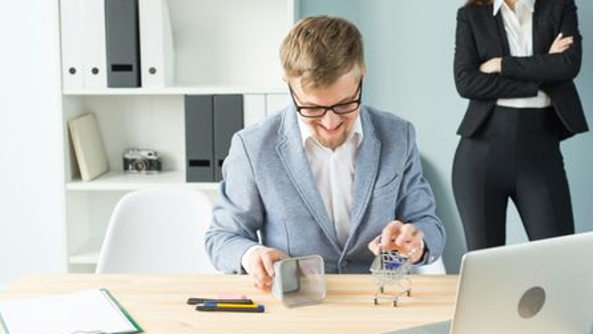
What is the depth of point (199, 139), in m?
3.086
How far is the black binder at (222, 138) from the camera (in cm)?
306.8
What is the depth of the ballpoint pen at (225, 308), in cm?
158.5
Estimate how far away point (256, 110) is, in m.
3.072
